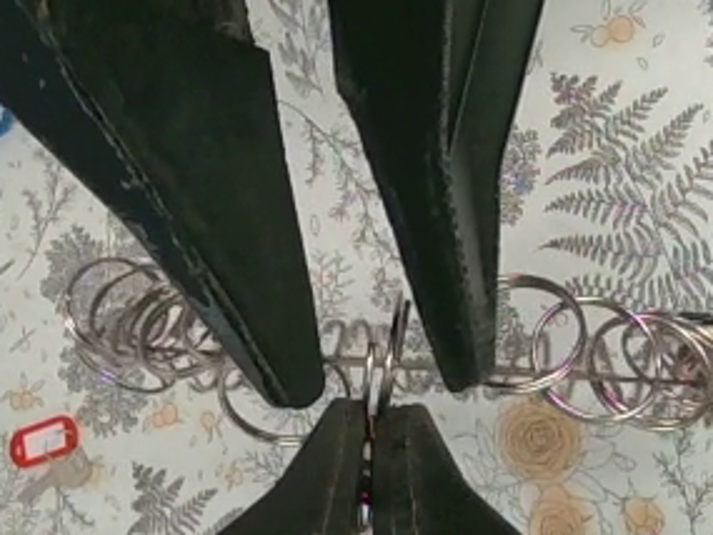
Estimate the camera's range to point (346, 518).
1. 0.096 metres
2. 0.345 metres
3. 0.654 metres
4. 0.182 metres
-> 1
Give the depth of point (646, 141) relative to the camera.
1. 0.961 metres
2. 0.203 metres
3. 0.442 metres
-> 3
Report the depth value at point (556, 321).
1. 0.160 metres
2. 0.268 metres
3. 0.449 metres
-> 3
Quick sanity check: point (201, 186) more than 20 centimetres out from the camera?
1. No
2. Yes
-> 1
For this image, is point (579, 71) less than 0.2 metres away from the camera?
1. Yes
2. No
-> 2
